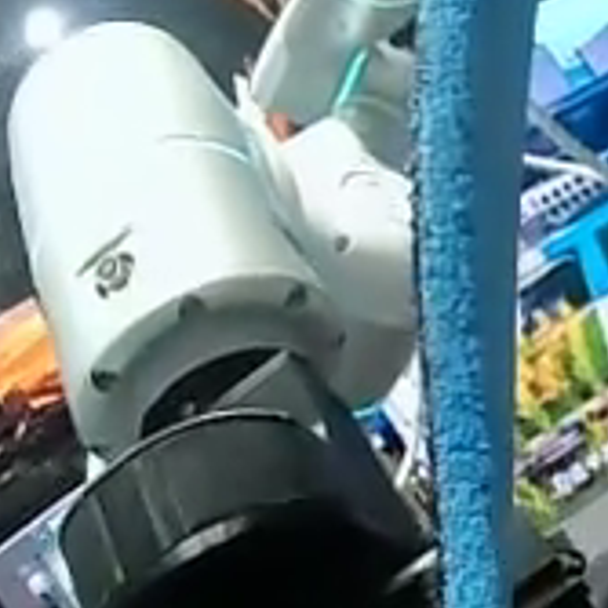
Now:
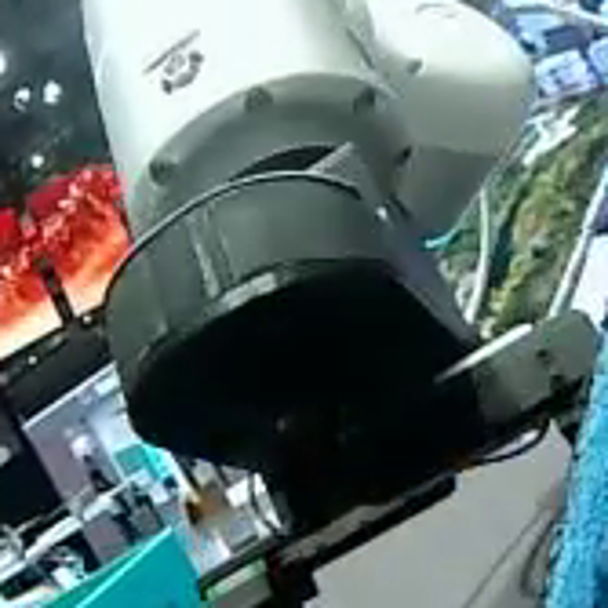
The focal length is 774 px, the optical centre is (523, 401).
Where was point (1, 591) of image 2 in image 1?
out of view
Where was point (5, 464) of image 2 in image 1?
out of view
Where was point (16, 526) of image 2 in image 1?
out of view
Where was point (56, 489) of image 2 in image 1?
out of view
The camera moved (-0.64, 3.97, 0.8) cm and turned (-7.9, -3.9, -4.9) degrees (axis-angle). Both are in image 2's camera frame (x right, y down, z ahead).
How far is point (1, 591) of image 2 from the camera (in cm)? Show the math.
Match in image 1: out of view, so can't triangulate
Depth by eye: about 452.9 cm
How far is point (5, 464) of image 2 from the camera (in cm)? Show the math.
Match in image 1: out of view, so can't triangulate
Depth by eye: about 534.4 cm
